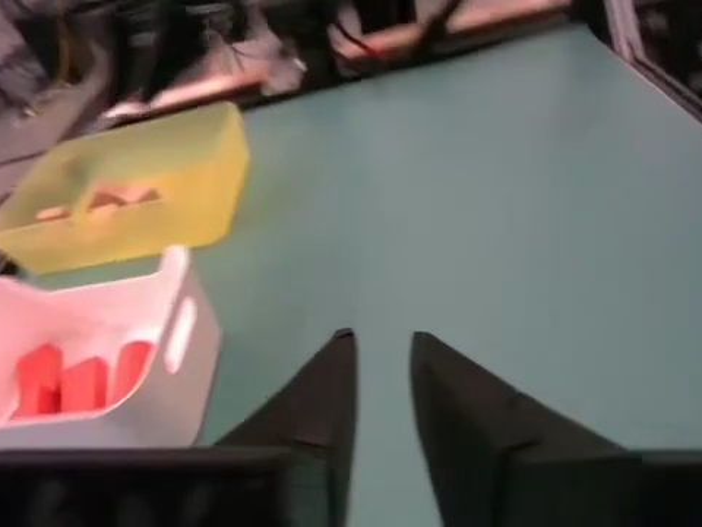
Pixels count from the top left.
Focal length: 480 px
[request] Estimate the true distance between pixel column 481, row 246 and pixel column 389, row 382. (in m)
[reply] I'd say 0.145m.
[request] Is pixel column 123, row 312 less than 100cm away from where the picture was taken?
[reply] Yes
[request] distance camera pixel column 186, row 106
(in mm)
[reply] 746mm.
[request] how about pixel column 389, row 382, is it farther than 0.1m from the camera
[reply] Yes
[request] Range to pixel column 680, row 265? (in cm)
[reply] It's about 33.7cm away.
